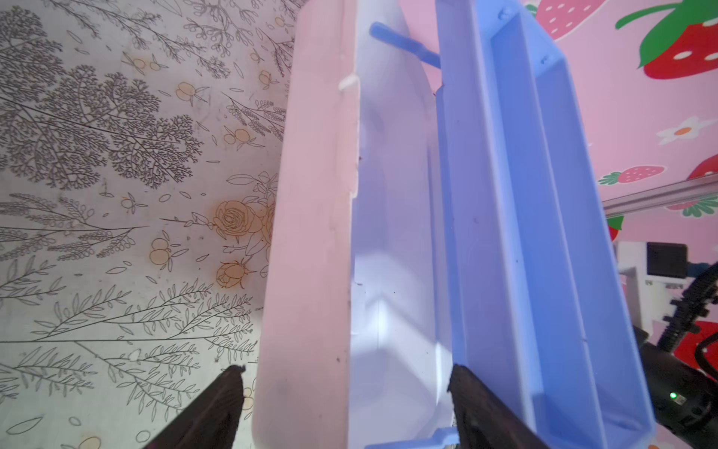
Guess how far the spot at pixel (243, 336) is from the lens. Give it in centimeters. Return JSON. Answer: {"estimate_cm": 18.2}
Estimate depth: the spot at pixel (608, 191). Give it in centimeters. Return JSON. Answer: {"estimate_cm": 59.6}
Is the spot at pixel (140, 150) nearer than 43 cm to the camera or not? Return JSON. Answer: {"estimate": true}
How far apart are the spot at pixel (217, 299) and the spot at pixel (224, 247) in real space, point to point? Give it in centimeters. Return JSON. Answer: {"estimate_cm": 3.6}
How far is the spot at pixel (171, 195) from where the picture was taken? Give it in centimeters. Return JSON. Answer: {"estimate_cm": 17.6}
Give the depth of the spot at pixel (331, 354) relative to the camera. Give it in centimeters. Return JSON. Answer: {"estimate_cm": 8.1}
